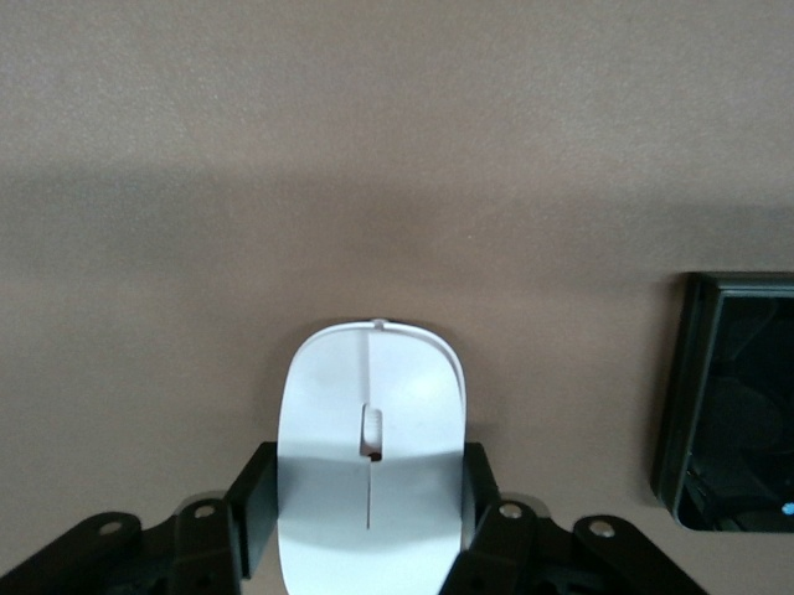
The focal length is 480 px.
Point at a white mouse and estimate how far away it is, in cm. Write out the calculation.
Location: (374, 408)
Edges: (278, 457), (462, 457)
Apparent span = 462 - 278 = 184 px
Actual span ≈ 5.5 cm
Depth = focal length · actual span / apparent span = 480 · 5.5 / 184 = 14.3 cm
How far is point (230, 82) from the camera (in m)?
0.13
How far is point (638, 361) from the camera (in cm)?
15.0
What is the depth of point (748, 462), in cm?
14.9
